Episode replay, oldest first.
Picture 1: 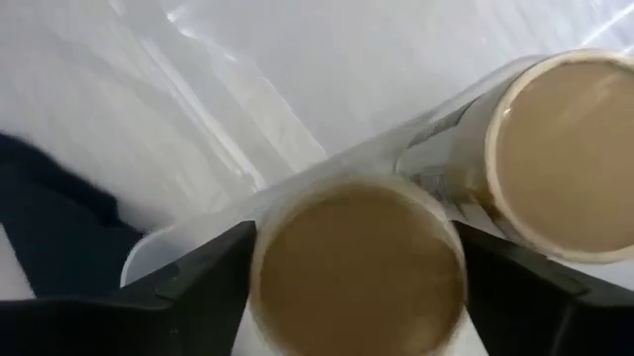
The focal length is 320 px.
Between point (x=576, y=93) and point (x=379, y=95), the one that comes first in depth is point (x=576, y=93).
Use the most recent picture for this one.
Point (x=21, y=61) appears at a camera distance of 21 cm.
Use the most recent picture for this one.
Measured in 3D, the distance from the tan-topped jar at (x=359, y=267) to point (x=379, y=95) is 14 cm.
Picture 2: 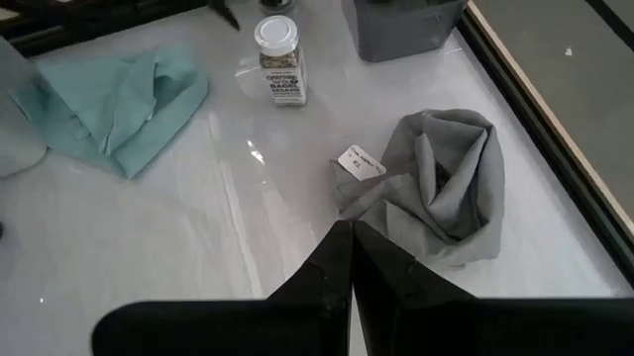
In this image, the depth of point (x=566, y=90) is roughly 142 cm.
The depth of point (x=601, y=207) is 33 cm.
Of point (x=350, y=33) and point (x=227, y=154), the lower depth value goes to point (x=227, y=154).
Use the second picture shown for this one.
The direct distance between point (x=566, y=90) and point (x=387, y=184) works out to 156 cm.
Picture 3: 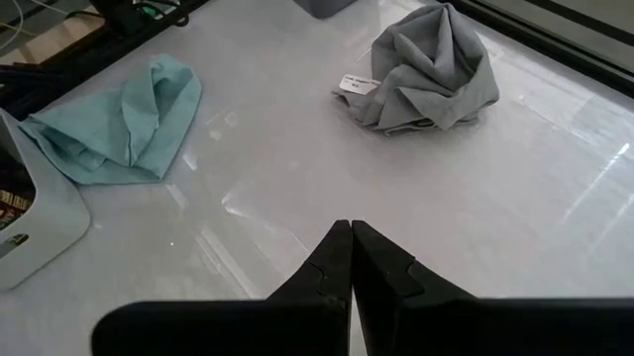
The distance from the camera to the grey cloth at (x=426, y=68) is 35 cm.
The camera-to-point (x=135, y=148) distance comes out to 40 cm.
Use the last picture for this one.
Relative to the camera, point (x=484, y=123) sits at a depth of 39 cm.
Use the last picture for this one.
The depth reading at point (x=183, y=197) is 40 cm.
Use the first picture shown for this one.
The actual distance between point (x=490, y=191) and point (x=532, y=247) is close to 2 cm.
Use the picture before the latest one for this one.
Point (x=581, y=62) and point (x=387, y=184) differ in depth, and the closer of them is point (x=387, y=184).
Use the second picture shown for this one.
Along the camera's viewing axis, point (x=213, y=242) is 36 cm out.
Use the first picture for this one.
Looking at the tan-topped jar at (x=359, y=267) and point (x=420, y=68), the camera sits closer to the tan-topped jar at (x=359, y=267).
